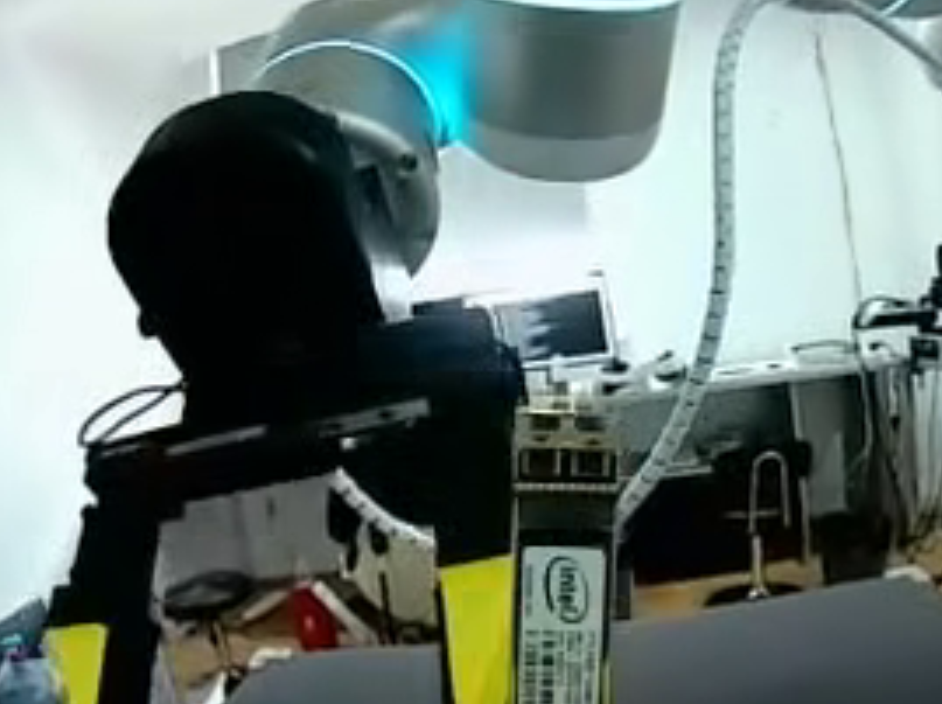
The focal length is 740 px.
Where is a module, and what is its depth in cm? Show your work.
Position in the image: (562, 604)
Opposite edges: (516, 602), (611, 602)
Apparent size = 611 - 516 = 95 px
Real size ≈ 1.3 cm
Depth = focal length * real size / apparent size = 740 * 1.3 / 95 = 10.1 cm
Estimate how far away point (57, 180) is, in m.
2.229
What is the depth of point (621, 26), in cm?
26.1
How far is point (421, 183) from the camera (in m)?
0.260
